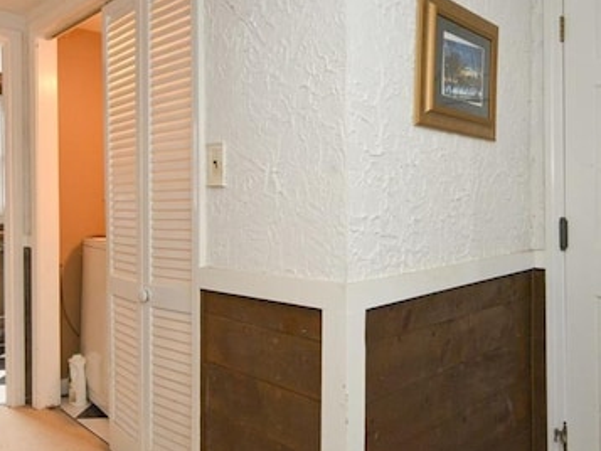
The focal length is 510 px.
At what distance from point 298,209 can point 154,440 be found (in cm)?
123

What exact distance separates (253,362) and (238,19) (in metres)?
1.01

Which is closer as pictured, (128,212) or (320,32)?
(320,32)

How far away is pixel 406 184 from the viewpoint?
55.0 inches

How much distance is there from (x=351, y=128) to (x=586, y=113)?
1055 millimetres

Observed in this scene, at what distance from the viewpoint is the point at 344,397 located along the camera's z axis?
49.4 inches

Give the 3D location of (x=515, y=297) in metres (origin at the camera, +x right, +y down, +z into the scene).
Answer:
(0.80, 0.26, 1.82)

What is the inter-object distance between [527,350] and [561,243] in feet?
1.42

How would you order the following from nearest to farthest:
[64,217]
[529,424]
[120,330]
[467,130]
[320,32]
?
[320,32] → [467,130] → [529,424] → [120,330] → [64,217]

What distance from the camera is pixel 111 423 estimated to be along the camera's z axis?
7.90ft

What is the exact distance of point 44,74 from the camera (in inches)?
113

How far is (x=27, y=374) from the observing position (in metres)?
3.05

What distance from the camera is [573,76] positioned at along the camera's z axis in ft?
5.85

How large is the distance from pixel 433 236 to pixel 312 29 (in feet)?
2.21

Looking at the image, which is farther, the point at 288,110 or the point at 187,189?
the point at 187,189

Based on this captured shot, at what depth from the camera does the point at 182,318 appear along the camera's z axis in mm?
1896

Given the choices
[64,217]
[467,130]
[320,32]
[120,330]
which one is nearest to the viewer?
[320,32]

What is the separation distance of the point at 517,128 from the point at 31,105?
249 centimetres

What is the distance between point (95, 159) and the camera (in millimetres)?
3288

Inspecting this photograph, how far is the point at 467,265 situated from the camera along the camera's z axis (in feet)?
5.20

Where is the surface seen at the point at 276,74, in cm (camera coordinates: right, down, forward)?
(-6, -42, 142)

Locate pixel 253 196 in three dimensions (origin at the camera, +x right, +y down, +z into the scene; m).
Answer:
(-0.13, -0.09, 1.51)

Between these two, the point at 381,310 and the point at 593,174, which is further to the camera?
the point at 593,174
